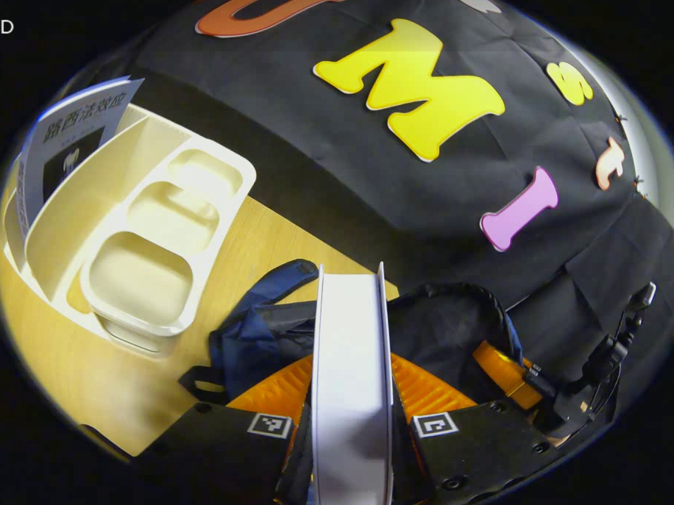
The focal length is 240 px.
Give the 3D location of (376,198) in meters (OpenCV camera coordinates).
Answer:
(0.096, -0.155, 0.567)

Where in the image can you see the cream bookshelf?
[128, 235]

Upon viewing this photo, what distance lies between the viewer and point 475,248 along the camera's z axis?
26.63 inches

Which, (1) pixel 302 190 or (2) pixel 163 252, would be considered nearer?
(2) pixel 163 252

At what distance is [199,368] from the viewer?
0.228m

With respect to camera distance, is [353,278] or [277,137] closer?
[353,278]

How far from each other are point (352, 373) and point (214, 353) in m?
0.236

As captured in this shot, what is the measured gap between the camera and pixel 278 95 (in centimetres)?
38.6

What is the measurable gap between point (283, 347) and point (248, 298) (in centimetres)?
10.3

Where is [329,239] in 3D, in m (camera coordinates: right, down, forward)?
(-0.022, -0.042, 0.660)

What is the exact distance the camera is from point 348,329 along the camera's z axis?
0.384 feet

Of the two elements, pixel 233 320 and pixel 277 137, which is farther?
pixel 277 137

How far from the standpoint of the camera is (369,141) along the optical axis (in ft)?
1.561

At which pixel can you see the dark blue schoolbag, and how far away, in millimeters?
[260,323], 295 millimeters

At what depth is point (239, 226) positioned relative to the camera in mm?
471

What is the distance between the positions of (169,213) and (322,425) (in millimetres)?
250

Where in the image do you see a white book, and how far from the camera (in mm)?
(351,338), 113 mm

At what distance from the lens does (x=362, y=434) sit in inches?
2.84

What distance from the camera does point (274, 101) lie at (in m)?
0.394

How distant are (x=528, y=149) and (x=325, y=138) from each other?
1.906ft
